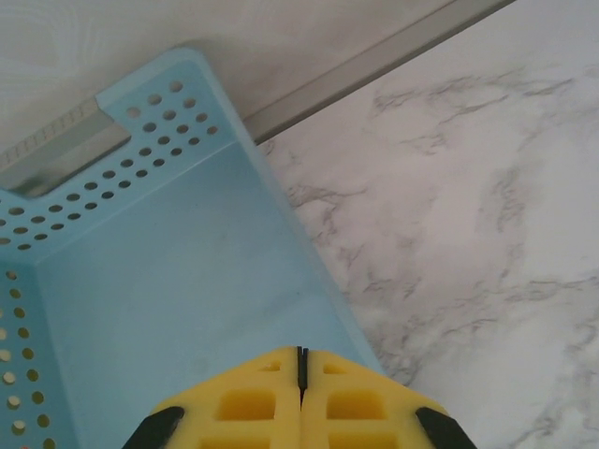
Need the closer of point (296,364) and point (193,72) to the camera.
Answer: point (296,364)
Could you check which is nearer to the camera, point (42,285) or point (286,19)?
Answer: point (286,19)
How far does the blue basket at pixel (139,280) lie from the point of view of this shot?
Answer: 0.261 metres
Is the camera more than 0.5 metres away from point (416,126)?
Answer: no
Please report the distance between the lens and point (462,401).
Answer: 0.202 metres
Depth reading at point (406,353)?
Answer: 0.214 metres
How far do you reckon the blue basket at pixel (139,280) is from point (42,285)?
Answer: 0.079 metres
